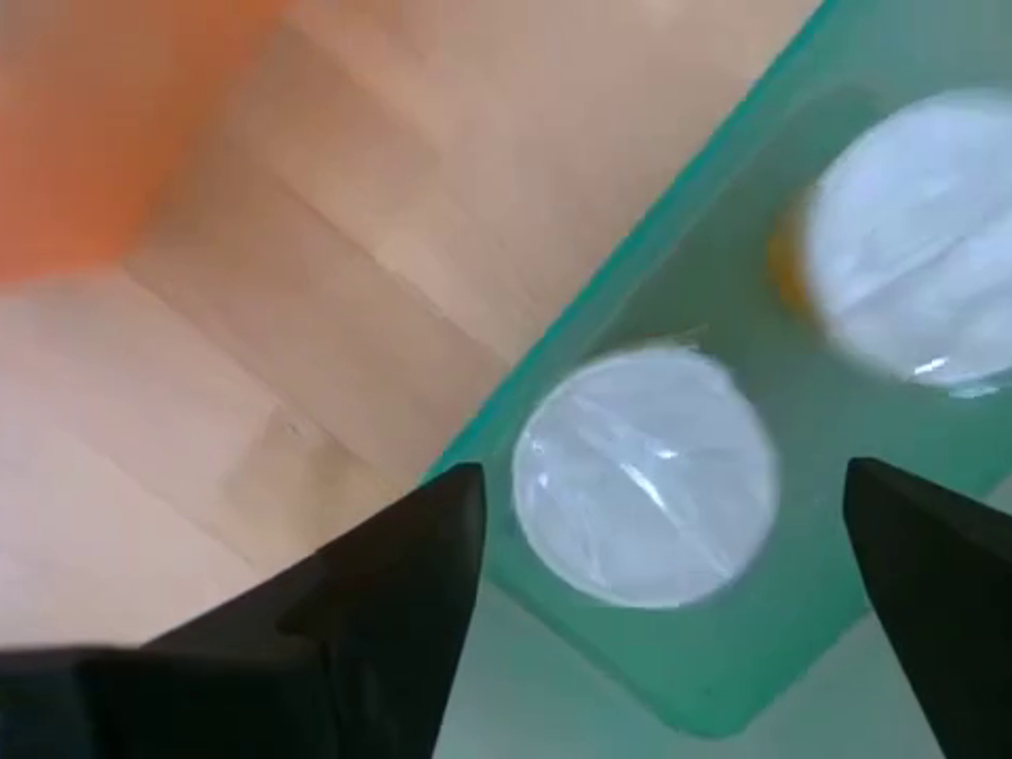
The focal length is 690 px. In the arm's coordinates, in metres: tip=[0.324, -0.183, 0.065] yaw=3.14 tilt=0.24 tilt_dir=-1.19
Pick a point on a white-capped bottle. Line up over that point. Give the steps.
White-capped bottle: pixel (646, 473)
Where the gripper would land: (675, 471)
Offset right in the image ≈ -0.006 m
Offset up in the image ≈ 0.000 m
Image right, in the arm's axes = (cos(yaw), sin(yaw)) = (cos(3.14), sin(3.14)) = (-1.000, 0.002)
Image up, in the arm's axes = (-sin(yaw), cos(yaw)) = (-0.002, -1.000)
Move = offset right × image right + offset up × image up = -0.006 × (-1.000, 0.002) + 0.000 × (-0.002, -1.000) = (0.006, 0.000) m
Target = tip + move = (0.324, -0.183) + (0.006, 0.000) = (0.330, -0.183) m
Distance to move = √(0.006² + 0.000²) = 0.006 m
Lined up before moving (within 0.02 m)? 0.006 < 0.02, so yes
